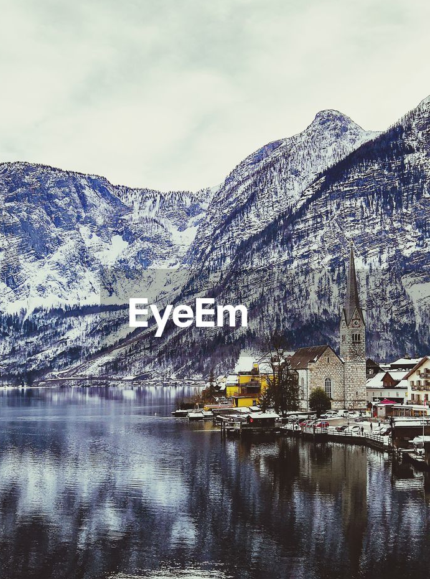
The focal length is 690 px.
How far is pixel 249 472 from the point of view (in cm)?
7374

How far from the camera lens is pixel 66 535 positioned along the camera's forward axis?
44.7 meters

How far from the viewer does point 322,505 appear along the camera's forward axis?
182 ft

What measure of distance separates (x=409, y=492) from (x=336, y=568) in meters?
25.2

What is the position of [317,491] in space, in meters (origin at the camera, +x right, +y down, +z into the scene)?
(9.20, 18.30, 61.74)

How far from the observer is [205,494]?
60.5m

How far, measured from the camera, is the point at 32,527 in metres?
47.3

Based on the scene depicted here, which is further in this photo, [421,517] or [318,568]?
[421,517]

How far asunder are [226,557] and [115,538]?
837 cm

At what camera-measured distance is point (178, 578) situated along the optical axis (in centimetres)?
3631

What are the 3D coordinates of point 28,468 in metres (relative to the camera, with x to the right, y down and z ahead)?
(-21.18, 20.43, 76.71)

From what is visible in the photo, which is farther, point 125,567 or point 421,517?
point 421,517

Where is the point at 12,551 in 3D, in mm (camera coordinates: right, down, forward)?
(-12316, 16014, 40839)

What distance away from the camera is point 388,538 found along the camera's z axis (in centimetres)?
4390

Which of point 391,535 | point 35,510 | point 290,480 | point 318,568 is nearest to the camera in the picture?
point 318,568

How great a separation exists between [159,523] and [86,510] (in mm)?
7497

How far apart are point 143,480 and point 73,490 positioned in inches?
313

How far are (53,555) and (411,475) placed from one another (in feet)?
139

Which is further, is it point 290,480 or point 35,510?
point 290,480

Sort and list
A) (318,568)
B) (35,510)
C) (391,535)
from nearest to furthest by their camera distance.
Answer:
(318,568), (391,535), (35,510)

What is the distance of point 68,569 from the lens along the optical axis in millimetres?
37291

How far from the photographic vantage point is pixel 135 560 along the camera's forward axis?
39.5 meters

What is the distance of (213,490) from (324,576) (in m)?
26.9
